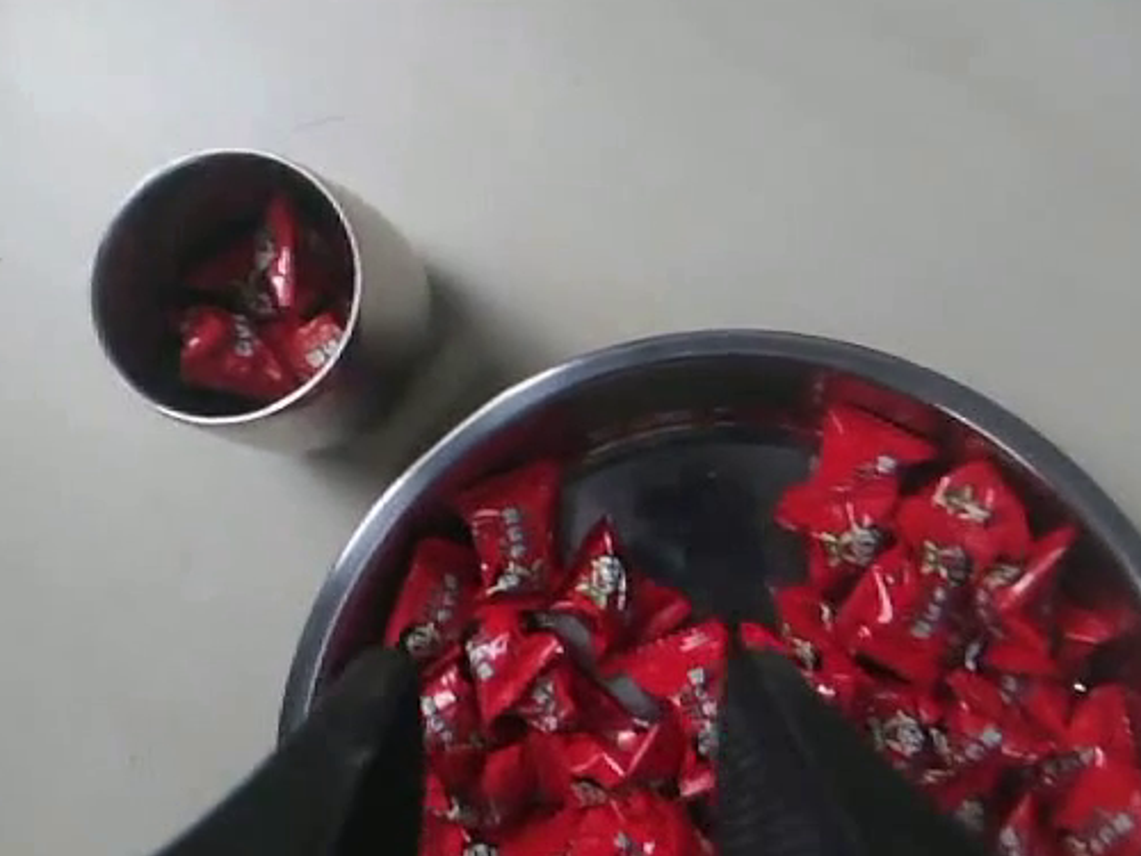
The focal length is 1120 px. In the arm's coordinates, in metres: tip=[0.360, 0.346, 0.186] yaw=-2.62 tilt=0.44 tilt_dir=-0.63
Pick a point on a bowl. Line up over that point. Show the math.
Bowl: pixel (765, 352)
Where the gripper would land: (693, 579)
Error right in the image ≈ 0.019 m
Error up in the image ≈ 0.059 m
Image right, in the arm's axes = (cos(yaw), sin(yaw)) = (cos(-2.62), sin(-2.62)) = (-0.867, -0.498)
Image up, in the arm's axes = (-sin(yaw), cos(yaw)) = (0.498, -0.867)
Move = error right · image right + error up · image up = 0.019 · (-0.867, -0.498) + 0.059 · (0.498, -0.867) = (0.013, -0.061) m
New position = tip + move = (0.360, 0.346) + (0.013, -0.061) = (0.373, 0.285) m
Length of the move = √(0.013² + (-0.061)²) = 0.062 m
Lined up before the move (within 0.02 m)? 0.062 ≥ 0.02, so no
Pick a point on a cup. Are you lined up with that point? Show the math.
Cup: pixel (382, 295)
Where the gripper would land: (693, 579)
Error right in the image ≈ -0.073 m
Error up in the image ≈ 0.070 m
Image right, in the arm's axes = (cos(yaw), sin(yaw)) = (cos(-2.62), sin(-2.62)) = (-0.867, -0.498)
Image up, in the arm's axes = (-sin(yaw), cos(yaw)) = (0.498, -0.867)
Move = error right · image right + error up · image up = -0.073 · (-0.867, -0.498) + 0.070 · (0.498, -0.867) = (0.098, -0.024) m
New position = tip + move = (0.360, 0.346) + (0.098, -0.024) = (0.458, 0.322) m
Length of the move = √(0.098² + (-0.024)²) = 0.101 m
Lined up (within 0.02 m)? 0.101 ≥ 0.02, so no
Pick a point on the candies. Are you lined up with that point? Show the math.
Candies: pixel (902, 590)
Where the gripper would land: (693, 579)
Error right in the image ≈ 0.052 m
Error up in the image ≈ 0.001 m
Image right, in the arm's axes = (cos(yaw), sin(yaw)) = (cos(-2.62), sin(-2.62)) = (-0.867, -0.498)
Image up, in the arm's axes = (-sin(yaw), cos(yaw)) = (0.498, -0.867)
Move = error right · image right + error up · image up = 0.052 · (-0.867, -0.498) + 0.001 · (0.498, -0.867) = (-0.045, -0.027) m
New position = tip + move = (0.360, 0.346) + (-0.045, -0.027) = (0.315, 0.319) m
Length of the move = √((-0.045)² + (-0.027)²) = 0.052 m
Lined up (within 0.02 m)? 0.052 ≥ 0.02, so no
